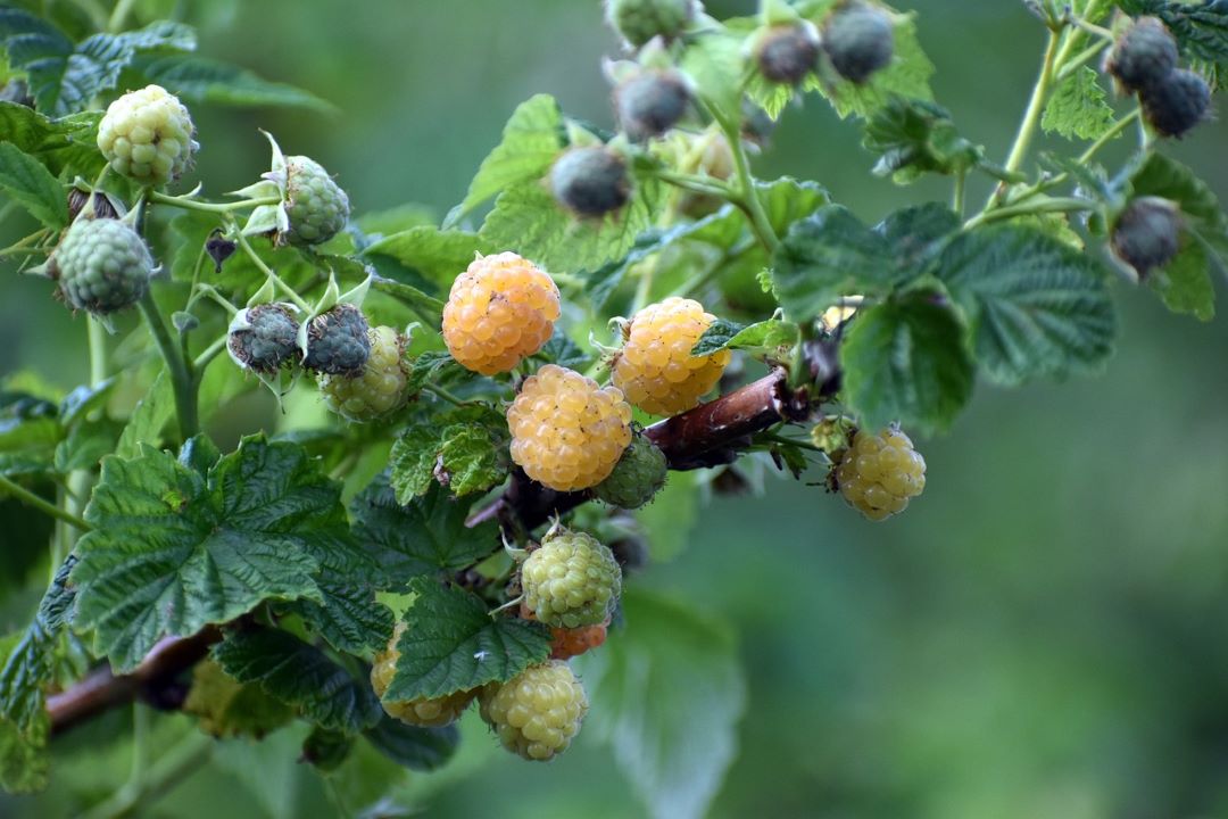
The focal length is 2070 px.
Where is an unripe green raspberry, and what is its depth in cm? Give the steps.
Position in the image: (536, 710)
Opposite edges: (487, 724), (586, 695)
Apparent size = √((586 − 487)² + (724 − 695)²) = 103 px
Actual size ≈ 1.6 cm
Distance from the camera = focal length × actual size ÷ apparent size = 2070 × 1.6 ÷ 103 = 32.2 cm
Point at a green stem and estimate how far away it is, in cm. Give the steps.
Position in the image: (173, 369)
Opposite edges: (147, 291), (196, 433)
Apparent size = √((196 − 147)² + (433 − 291)²) = 150 px
Actual size ≈ 2.5 cm
Distance from the camera = focal length × actual size ÷ apparent size = 2070 × 2.5 ÷ 150 = 34.5 cm
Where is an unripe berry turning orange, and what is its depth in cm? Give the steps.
Position in the image: (499, 313)
Opposite edges: (461, 365), (536, 265)
Apparent size = √((536 − 461)² + (365 − 265)²) = 125 px
Actual size ≈ 1.9 cm
Distance from the camera = focal length × actual size ÷ apparent size = 2070 × 1.9 ÷ 125 = 31.5 cm
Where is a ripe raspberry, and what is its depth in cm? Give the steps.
Position in the image: (567, 429)
Opposite edges: (521, 388), (613, 468)
Apparent size = √((613 − 521)² + (468 − 388)²) = 122 px
Actual size ≈ 1.8 cm
Distance from the camera = focal length × actual size ÷ apparent size = 2070 × 1.8 ÷ 122 = 30.5 cm
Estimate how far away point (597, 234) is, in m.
0.321
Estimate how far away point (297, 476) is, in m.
0.333
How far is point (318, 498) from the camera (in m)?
0.332
